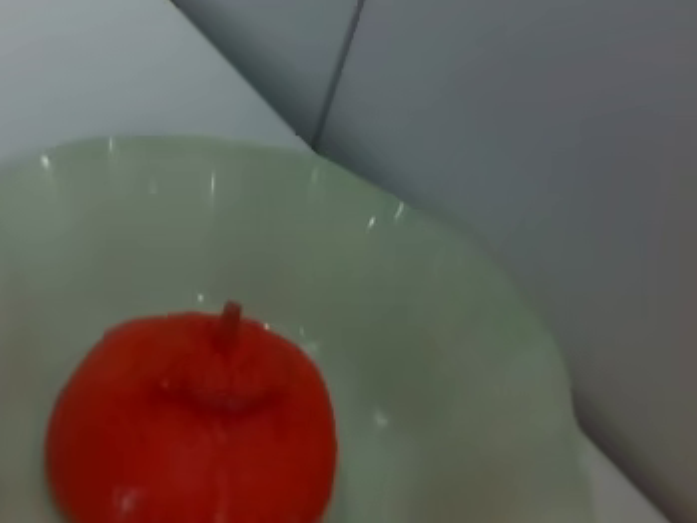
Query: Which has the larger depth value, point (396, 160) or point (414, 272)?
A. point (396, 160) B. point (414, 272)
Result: A. point (396, 160)
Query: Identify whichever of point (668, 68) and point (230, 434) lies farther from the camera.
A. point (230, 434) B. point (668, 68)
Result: B. point (668, 68)
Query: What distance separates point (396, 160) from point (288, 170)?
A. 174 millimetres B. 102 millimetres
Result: B. 102 millimetres
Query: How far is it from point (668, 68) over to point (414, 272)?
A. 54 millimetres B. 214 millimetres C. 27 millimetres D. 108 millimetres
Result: D. 108 millimetres
